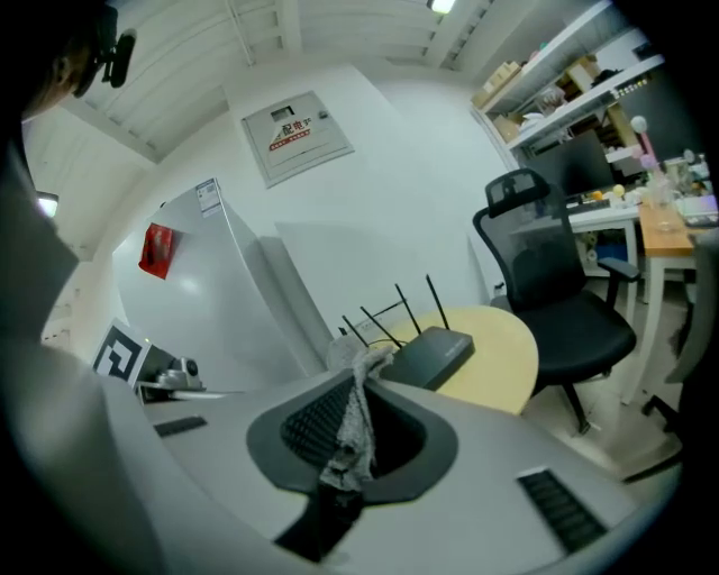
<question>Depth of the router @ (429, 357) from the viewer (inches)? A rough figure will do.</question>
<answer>16 in</answer>
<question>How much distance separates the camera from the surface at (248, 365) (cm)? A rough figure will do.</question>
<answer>42 cm</answer>
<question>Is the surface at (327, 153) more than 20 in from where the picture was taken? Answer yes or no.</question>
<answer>yes</answer>
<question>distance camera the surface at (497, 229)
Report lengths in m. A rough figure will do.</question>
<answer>0.73 m</answer>
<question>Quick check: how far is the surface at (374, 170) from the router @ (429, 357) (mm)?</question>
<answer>888 mm</answer>
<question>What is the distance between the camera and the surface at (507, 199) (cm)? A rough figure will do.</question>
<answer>63 cm</answer>
